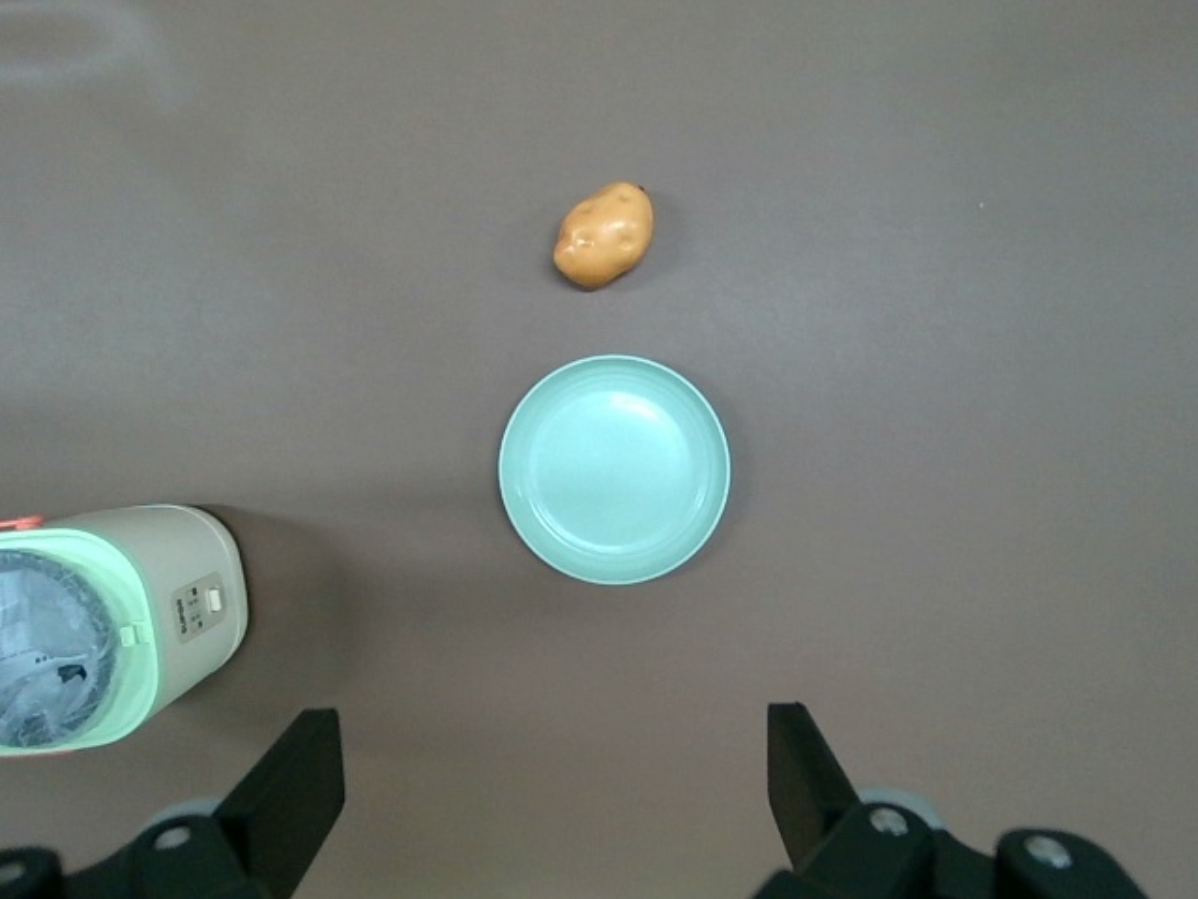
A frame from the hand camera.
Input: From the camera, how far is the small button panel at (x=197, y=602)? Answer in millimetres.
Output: 571 millimetres
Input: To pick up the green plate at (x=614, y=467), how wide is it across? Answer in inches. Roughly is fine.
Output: 8 inches
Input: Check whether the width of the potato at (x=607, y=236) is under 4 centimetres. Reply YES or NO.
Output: NO
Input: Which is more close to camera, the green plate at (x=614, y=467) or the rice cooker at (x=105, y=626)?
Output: The rice cooker
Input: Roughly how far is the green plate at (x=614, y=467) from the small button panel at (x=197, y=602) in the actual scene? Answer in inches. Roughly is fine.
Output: 14 inches
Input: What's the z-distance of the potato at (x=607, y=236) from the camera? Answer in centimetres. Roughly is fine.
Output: 58 centimetres
